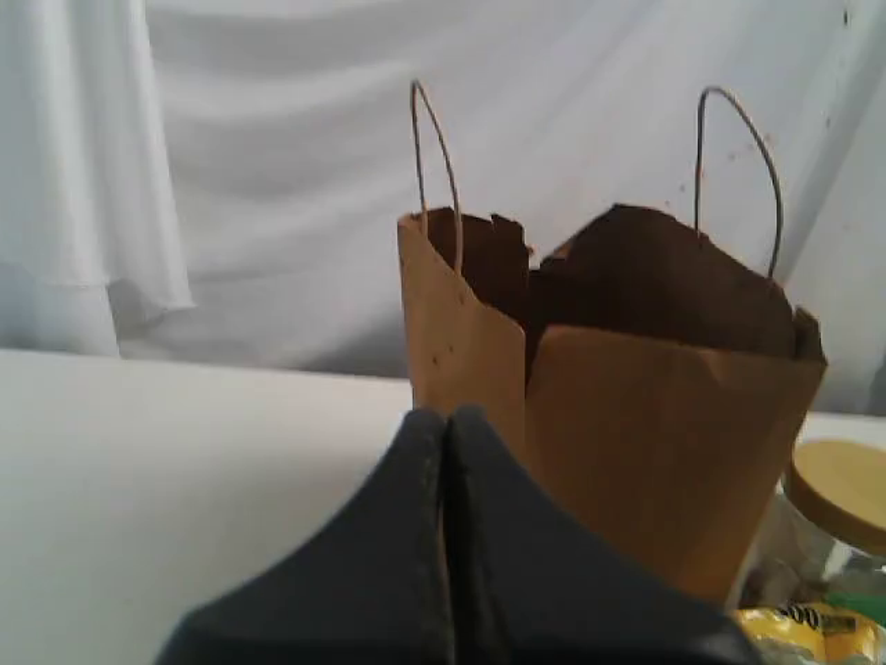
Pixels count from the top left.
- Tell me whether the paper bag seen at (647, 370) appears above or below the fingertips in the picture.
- Above.
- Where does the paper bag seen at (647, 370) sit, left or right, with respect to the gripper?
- Right.
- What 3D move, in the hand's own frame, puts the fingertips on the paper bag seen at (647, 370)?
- Right by 98 millimeters / down by 75 millimeters / forward by 196 millimeters.
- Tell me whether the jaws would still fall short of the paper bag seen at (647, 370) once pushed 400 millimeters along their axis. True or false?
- False.
